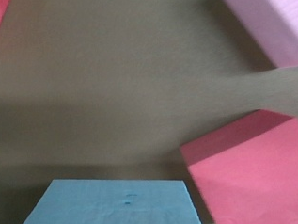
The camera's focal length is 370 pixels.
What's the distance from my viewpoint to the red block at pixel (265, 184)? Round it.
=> 18 cm or so.
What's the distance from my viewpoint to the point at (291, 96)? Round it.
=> 24 cm or so.
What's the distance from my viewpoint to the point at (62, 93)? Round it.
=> 24 cm or so.
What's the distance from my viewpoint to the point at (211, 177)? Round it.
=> 19 cm or so.
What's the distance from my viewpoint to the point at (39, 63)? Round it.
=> 24 cm or so.
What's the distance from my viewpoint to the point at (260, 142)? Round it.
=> 18 cm or so.
